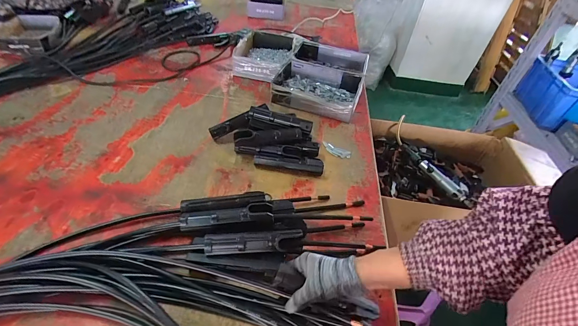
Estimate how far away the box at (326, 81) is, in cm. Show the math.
Edges: (272, 79), (358, 101)
Physical size ≈ 28.8 cm
Size in pixels = √((358 − 272)² + (101 − 79)²) = 89 px
Focal length ≈ 290 px
Distance from the camera = focal length × physical size / size in pixels = 290 × 28.8 / 89 = 93.8 cm
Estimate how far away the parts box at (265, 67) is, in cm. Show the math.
Edges: (232, 56), (291, 56)
Physical size ≈ 20.7 cm
Size in pixels = 291 − 232 = 59 px
Distance from the camera = focal length × physical size / size in pixels = 290 × 20.7 / 59 = 101.7 cm
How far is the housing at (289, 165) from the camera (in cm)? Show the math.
Edges: (254, 156), (324, 168)
Physical size ≈ 15.8 cm
Size in pixels = √((324 − 254)² + (168 − 156)²) = 71 px
Distance from the camera = focal length × physical size / size in pixels = 290 × 15.8 / 71 = 64.5 cm
